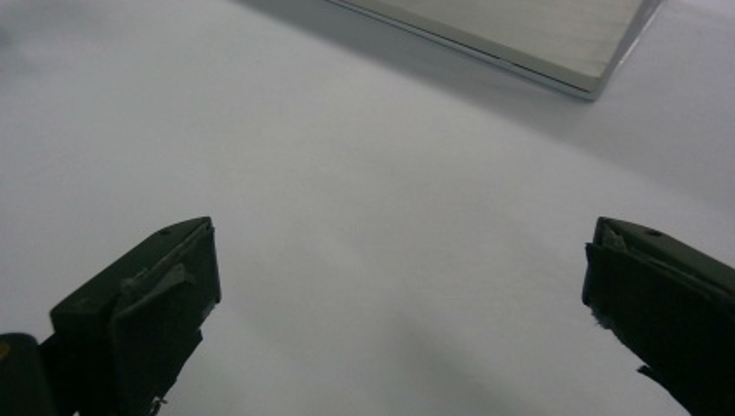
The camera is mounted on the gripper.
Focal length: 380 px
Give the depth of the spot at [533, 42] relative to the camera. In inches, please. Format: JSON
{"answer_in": 9.4}
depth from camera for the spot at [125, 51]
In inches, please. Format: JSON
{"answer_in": 11.3}
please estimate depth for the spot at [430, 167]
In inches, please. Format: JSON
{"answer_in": 8.1}
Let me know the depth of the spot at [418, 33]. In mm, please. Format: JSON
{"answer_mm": 273}
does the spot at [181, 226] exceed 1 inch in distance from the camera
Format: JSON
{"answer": true}
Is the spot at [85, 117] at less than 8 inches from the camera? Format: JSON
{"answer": false}
